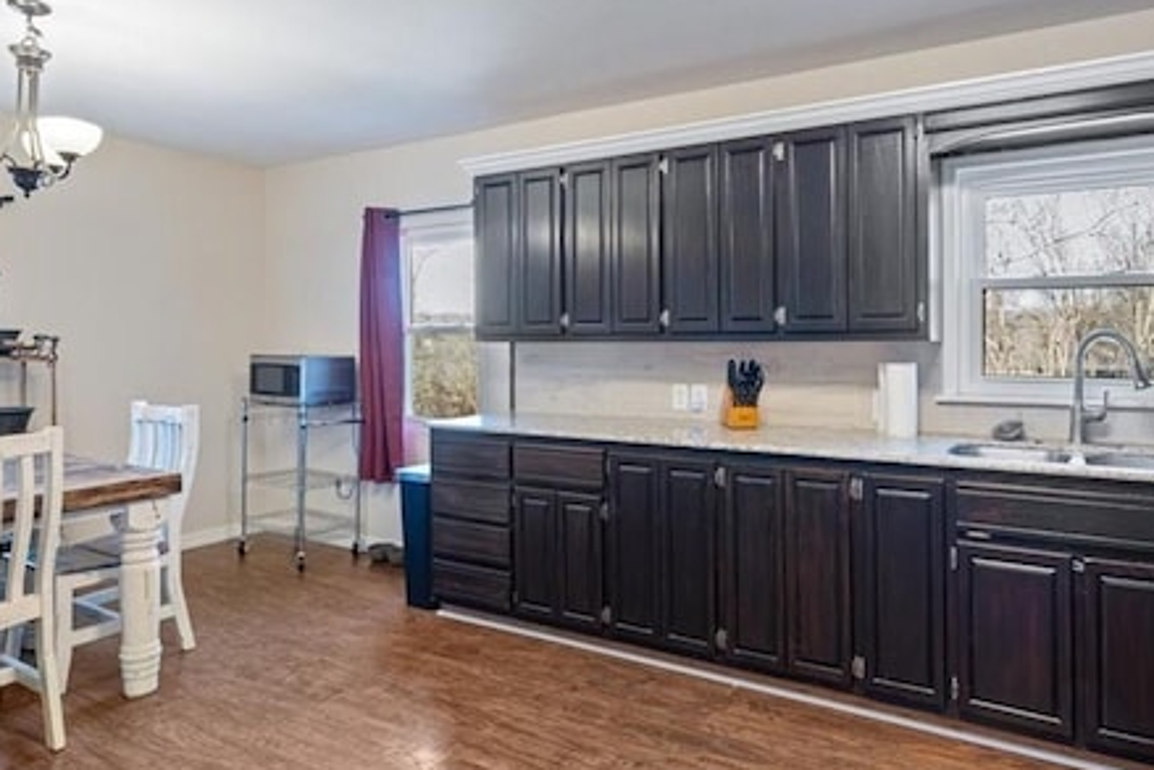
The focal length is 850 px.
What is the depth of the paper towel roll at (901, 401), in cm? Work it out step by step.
Edge pixels: (898, 362), (899, 439)
Physical span ≈ 31.2 cm
Apparent span = √((899 − 898)² + (439 − 362)²) = 77 px
Depth = focal length × physical span / apparent span = 850 × 31.2 / 77 = 344.4 cm
